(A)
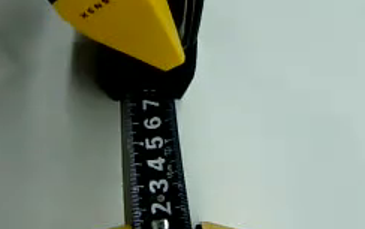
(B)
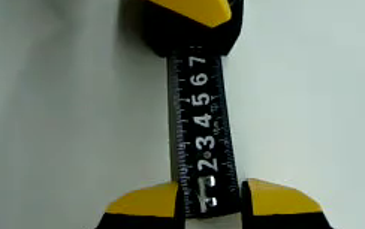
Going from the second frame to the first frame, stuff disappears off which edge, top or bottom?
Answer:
bottom
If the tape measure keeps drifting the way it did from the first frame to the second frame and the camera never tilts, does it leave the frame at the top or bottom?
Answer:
top
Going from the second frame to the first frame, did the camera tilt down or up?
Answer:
up
